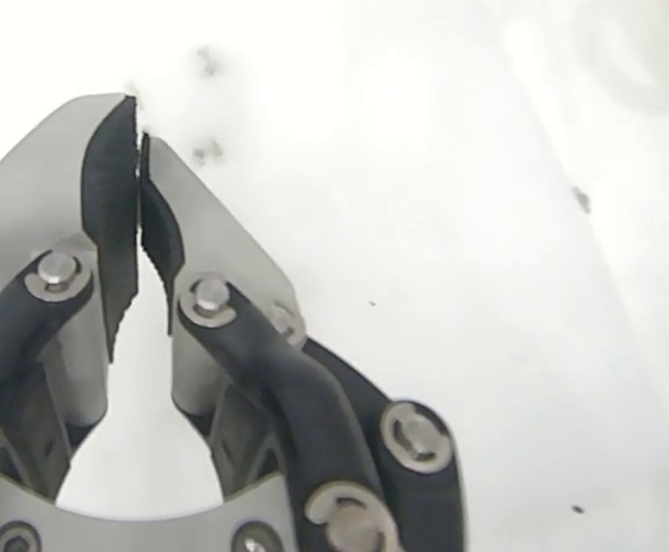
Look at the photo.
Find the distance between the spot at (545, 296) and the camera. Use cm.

The depth is 17.9 cm.

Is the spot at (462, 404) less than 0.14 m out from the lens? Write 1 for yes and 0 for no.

0

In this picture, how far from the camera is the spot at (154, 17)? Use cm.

Maybe 15.3 cm.

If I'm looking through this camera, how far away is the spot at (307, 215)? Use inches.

Looks like 6.6 in.

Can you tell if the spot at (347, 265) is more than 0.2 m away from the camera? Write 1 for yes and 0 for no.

0

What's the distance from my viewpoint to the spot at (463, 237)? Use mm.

Somewhere near 174 mm.

